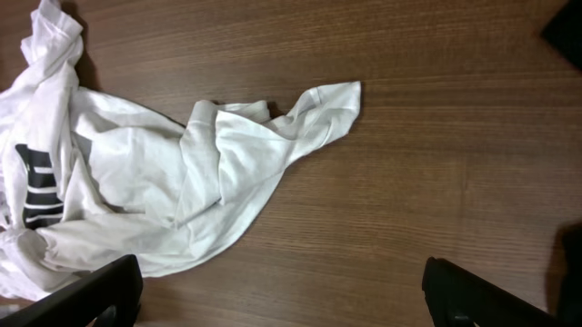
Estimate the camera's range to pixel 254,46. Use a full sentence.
Looking through the camera, pixel 254,46 is about 30.6 cm away.

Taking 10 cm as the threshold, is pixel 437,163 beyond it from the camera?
Yes

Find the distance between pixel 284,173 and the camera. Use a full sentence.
Relative to the camera, pixel 284,173 sits at a depth of 31.0 cm.

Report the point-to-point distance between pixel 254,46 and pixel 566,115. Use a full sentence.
Measured point to point, pixel 254,46 and pixel 566,115 are 28.1 cm apart.

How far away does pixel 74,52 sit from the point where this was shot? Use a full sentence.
The estimated depth of pixel 74,52 from the camera is 37.5 cm.

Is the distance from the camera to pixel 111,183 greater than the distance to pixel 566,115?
Yes

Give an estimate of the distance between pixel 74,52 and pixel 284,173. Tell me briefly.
Straight-line distance, pixel 74,52 to pixel 284,173: 31.8 cm.

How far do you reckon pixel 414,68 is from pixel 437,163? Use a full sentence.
A straight line from pixel 414,68 to pixel 437,163 would be 8.8 cm long.

